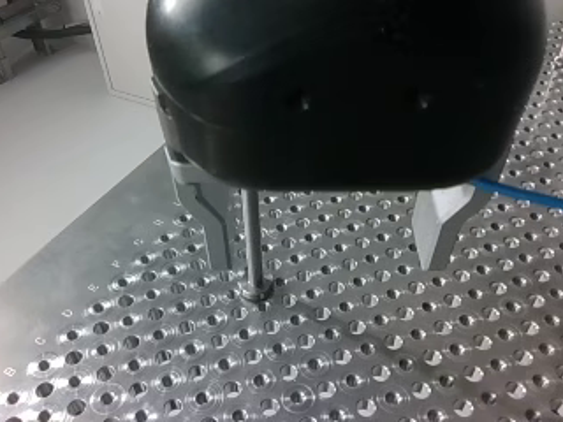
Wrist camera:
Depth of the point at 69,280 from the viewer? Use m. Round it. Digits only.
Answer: 0.31
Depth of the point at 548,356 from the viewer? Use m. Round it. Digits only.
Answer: 0.27
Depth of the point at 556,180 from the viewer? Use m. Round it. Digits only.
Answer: 0.37
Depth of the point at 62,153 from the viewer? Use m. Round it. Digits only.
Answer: 1.57
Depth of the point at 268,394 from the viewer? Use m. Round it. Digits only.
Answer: 0.25
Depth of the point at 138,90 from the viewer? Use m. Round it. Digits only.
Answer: 1.72
